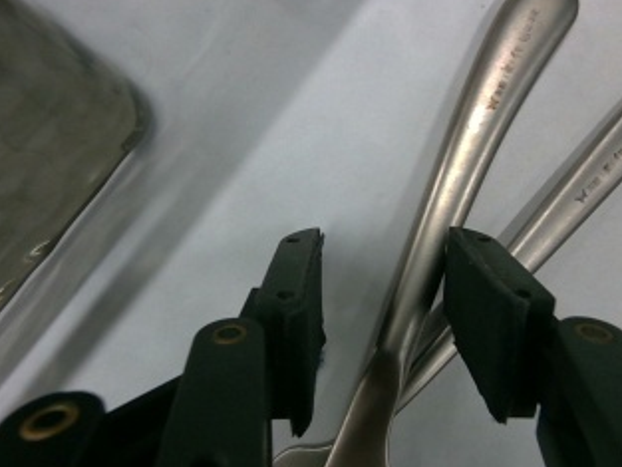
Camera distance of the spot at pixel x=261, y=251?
The distance between the lens and the spot at pixel x=261, y=251 is 11.7 centimeters.
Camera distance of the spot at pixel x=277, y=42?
The distance between the lens and the spot at pixel x=277, y=42 is 11.5 centimeters.
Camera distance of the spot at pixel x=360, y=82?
The distance between the lens and the spot at pixel x=360, y=82 is 11.5 centimeters.
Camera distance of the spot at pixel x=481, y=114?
The distance between the lens and the spot at pixel x=481, y=114 is 11.1 centimeters.
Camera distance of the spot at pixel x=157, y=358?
The distance between the lens and the spot at pixel x=157, y=358 is 11.8 centimeters.
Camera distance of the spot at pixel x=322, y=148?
The distance between the lens and the spot at pixel x=322, y=148 is 11.5 centimeters.
